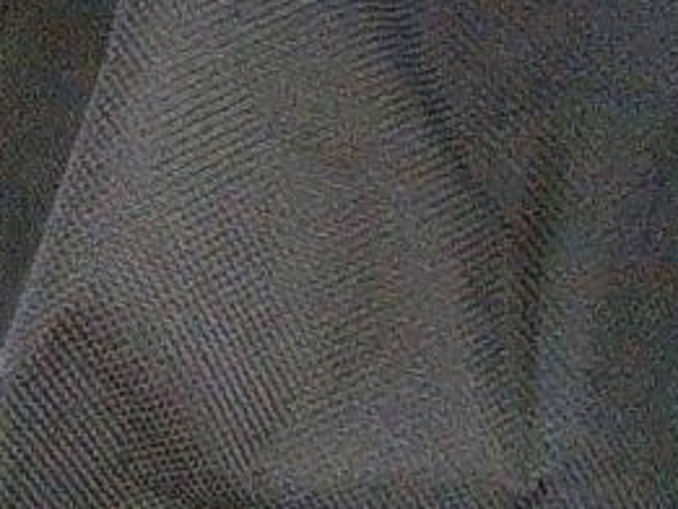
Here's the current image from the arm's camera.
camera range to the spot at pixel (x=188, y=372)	12.8cm
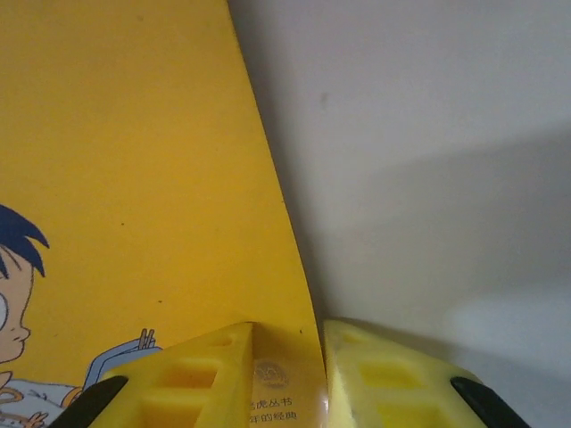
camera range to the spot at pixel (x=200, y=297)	9.0cm
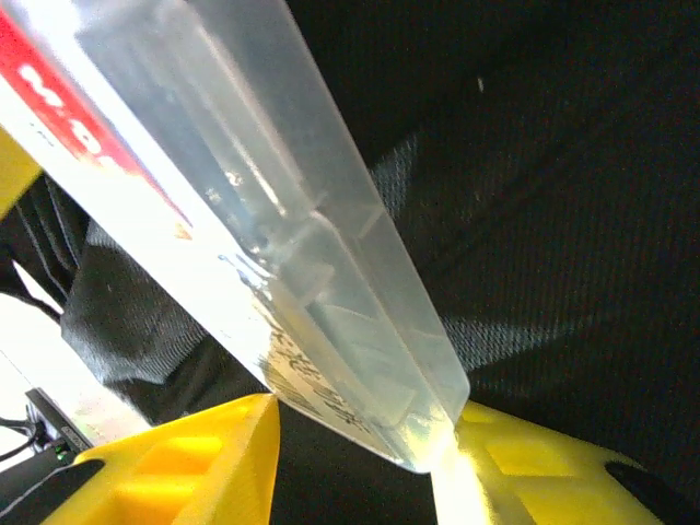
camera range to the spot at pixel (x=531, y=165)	7.1cm
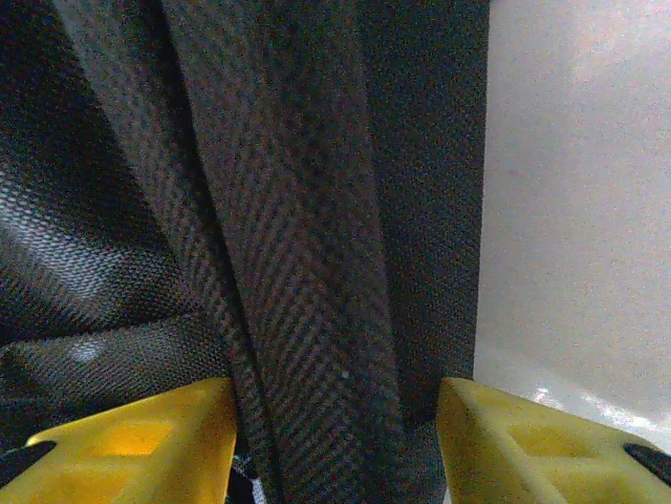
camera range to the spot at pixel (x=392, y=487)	7.3cm
